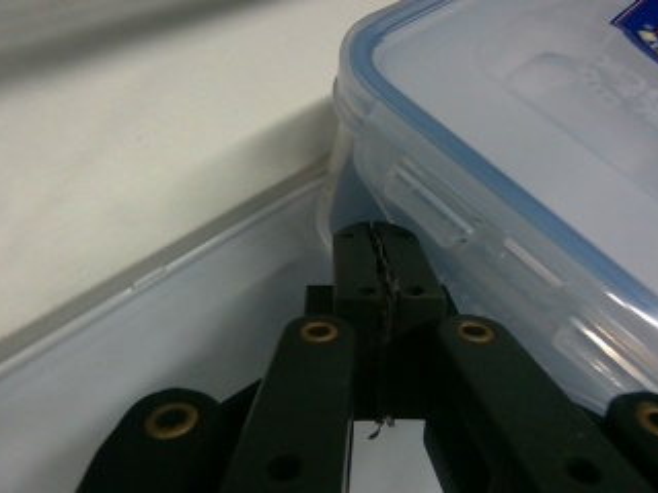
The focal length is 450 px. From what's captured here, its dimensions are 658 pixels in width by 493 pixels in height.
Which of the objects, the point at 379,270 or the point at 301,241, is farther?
the point at 301,241

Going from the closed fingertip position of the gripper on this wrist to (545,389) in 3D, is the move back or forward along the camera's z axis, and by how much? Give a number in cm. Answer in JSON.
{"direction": "back", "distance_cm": 5.3}

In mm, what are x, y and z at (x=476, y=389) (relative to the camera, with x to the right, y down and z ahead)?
(20, 19, 60)

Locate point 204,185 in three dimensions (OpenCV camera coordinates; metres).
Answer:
(-0.038, -0.018, 0.136)

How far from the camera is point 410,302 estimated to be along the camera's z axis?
7.9 cm

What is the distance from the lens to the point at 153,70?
0.16 metres

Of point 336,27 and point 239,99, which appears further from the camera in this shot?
point 336,27

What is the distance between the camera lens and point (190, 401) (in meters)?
0.06

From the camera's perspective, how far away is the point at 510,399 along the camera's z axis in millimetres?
58

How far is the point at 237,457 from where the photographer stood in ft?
0.16

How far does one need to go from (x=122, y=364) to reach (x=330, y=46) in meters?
0.14

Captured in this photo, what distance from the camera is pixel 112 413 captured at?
11.1 cm

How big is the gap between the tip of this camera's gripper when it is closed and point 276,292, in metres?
0.04

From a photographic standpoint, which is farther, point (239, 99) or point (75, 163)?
point (239, 99)

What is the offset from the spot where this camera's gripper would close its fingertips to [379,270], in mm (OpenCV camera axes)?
(0, -3, -23)

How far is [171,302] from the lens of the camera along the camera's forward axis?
129 mm

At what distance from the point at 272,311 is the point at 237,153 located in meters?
0.05

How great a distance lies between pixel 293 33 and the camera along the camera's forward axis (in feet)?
0.60

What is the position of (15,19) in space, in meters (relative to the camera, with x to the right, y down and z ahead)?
(-0.110, -0.080, 0.156)

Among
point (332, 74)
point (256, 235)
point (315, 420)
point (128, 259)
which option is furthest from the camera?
point (332, 74)

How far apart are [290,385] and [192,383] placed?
0.07 meters

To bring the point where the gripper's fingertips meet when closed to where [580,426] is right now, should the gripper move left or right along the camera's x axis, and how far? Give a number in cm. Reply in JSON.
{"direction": "right", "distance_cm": 2.1}

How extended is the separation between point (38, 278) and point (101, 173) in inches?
1.41

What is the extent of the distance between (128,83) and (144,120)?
1.8 centimetres

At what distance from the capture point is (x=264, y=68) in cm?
16.8

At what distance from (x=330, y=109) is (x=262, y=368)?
95 millimetres

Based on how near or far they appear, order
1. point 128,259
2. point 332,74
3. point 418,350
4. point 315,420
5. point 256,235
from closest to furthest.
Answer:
point 315,420 → point 418,350 → point 128,259 → point 256,235 → point 332,74
